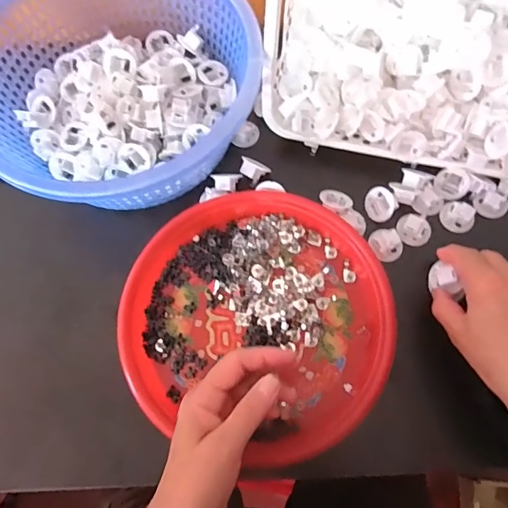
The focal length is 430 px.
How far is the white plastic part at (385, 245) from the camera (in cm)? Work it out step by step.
Opposite edges: (369, 244), (403, 244)
True size: about 3.3 cm
Size in pixels = 403 - 369 = 34 px
Distance from the camera = focal length * true size / size in pixels = 430 * 3.3 / 34 = 41.7 cm
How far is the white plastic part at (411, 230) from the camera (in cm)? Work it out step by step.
Opposite edges: (396, 230), (431, 230)
True size: about 3.5 cm
Size in pixels = 431 - 396 = 35 px
Distance from the camera = focal length * true size / size in pixels = 430 * 3.5 / 35 = 43.0 cm
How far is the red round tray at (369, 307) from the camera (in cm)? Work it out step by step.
Opposite edges: (117, 329), (397, 329)
True size: about 25.7 cm
Size in pixels = 397 - 117 = 280 px
Distance from the camera = focal length * true size / size in pixels = 430 * 25.7 / 280 = 39.5 cm
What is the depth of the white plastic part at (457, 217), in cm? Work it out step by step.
Opposite edges: (438, 217), (475, 217)
True size: about 3.7 cm
Size in pixels = 475 - 438 = 37 px
Distance from the camera = focal length * true size / size in pixels = 430 * 3.7 / 37 = 43.0 cm
